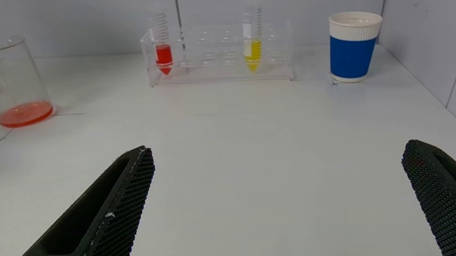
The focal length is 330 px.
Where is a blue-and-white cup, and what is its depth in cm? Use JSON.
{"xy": [360, 25], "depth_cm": 46.3}
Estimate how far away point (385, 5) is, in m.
0.639
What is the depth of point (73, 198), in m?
0.331
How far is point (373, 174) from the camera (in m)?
0.341
